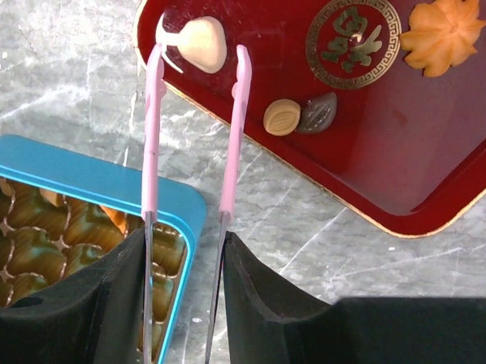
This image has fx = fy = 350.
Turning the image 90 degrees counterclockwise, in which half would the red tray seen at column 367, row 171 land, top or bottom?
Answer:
top
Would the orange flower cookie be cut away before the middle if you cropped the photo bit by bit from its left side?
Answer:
no
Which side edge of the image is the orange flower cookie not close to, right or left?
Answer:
left
